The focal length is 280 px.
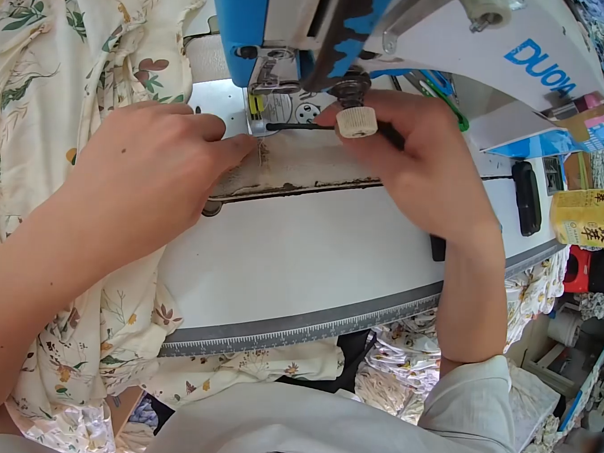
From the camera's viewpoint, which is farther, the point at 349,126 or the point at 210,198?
the point at 210,198

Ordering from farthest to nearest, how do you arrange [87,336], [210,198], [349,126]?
[210,198] > [87,336] > [349,126]

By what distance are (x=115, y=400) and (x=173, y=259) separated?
67.2cm

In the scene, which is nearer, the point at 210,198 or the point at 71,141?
the point at 71,141

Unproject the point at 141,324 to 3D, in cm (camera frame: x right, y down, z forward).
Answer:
(-12.3, 7.8, 18.1)

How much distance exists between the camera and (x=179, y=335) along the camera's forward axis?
225 millimetres

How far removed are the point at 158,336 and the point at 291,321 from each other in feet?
0.400

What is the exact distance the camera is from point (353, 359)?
1.476 feet

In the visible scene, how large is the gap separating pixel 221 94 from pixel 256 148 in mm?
63

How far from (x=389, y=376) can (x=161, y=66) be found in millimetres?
1141

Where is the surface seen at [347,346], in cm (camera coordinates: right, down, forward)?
(8.2, 19.7, 42.8)

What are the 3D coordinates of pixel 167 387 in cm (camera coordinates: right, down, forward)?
(-18.8, 24.1, 32.1)

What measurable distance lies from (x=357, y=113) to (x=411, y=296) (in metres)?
0.219

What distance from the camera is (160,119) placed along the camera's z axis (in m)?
0.131

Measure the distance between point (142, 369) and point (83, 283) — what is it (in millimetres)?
139

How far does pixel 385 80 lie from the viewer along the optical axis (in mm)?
266

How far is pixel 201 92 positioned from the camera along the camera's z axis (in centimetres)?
22.3

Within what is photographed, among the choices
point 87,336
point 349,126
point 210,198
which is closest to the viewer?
point 349,126

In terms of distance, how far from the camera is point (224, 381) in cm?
34.1

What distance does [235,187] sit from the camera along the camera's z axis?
0.235 metres

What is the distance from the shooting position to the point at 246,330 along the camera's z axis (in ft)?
0.787

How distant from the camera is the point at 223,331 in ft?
0.772
